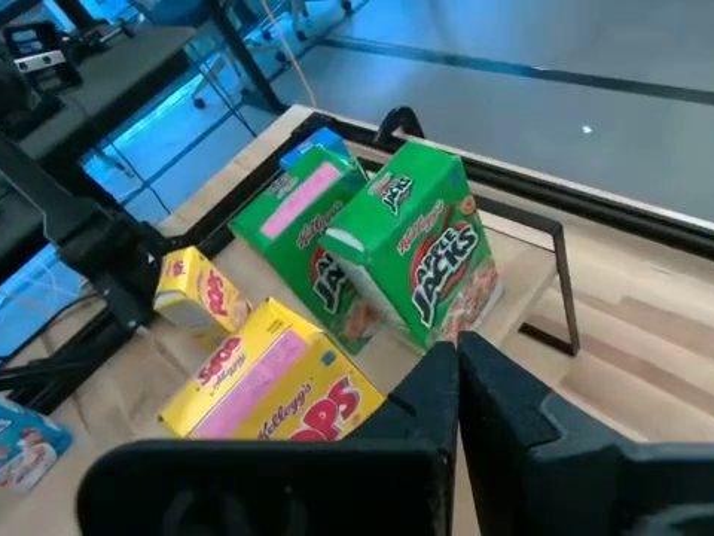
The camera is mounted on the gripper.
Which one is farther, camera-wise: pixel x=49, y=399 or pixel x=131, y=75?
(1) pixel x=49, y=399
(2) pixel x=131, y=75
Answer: 2
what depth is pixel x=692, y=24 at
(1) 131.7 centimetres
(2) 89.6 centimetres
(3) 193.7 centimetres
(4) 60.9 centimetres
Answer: 3
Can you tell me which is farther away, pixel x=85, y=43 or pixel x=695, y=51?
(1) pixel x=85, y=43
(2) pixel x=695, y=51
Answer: 2
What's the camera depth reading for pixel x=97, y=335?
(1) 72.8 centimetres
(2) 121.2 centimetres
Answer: 1
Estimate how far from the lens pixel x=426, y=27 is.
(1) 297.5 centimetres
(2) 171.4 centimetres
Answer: 1
